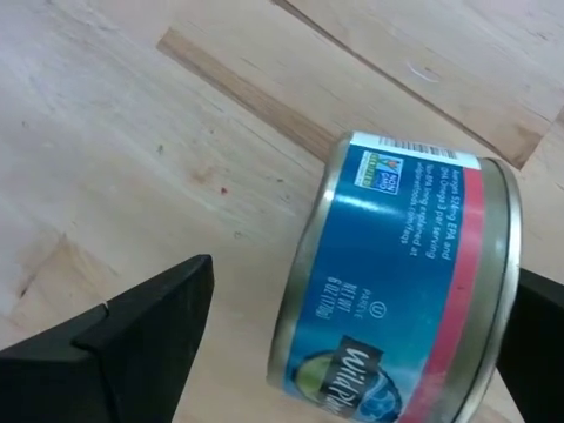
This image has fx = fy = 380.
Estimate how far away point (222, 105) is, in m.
0.16
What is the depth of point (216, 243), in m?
0.16
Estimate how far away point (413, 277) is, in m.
0.08
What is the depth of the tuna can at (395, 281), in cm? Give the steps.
True size: about 4.5 cm
Edge pixels: (295, 256), (511, 311)
Size in the image = sqrt((511 - 295)^2 + (311 - 256)^2) = 223 px
Distance from the camera = focal length * true size / size in the image = 380 * 4.5 / 223 = 7.7 cm
